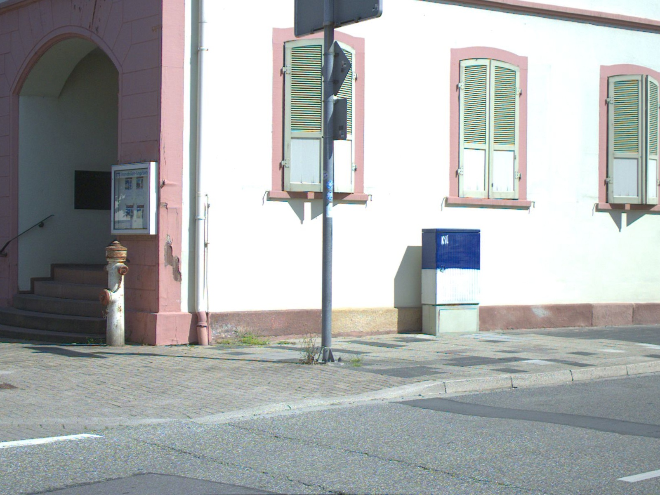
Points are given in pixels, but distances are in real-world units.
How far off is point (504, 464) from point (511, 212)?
1019cm

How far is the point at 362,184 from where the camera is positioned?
18.0 meters

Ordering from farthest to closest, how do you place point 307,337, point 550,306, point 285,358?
point 550,306 → point 307,337 → point 285,358

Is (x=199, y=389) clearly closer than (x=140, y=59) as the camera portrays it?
Yes

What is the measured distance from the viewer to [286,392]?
12.8 metres

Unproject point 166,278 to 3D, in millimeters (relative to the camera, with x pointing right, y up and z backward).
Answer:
(-1924, -362, -16556)

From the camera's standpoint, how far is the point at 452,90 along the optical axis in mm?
18864

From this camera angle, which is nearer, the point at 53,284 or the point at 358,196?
the point at 358,196

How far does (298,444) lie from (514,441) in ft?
5.35

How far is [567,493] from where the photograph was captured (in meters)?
8.55

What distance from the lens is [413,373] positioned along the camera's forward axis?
14.4 metres

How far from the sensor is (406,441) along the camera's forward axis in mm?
10676

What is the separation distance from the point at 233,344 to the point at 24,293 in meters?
4.48

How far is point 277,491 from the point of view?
848 centimetres

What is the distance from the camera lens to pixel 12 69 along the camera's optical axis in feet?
66.8

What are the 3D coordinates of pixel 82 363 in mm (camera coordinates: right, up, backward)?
(-2628, -1217, -14946)

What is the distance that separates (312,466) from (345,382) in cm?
421

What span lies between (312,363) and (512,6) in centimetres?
681

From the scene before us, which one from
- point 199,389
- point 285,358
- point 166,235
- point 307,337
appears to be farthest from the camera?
point 307,337

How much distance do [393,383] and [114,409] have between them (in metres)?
2.95

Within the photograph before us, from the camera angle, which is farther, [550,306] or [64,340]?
[550,306]

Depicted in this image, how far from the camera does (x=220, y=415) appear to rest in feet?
38.2

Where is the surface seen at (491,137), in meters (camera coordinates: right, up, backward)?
(2.20, 1.48, -19.26)
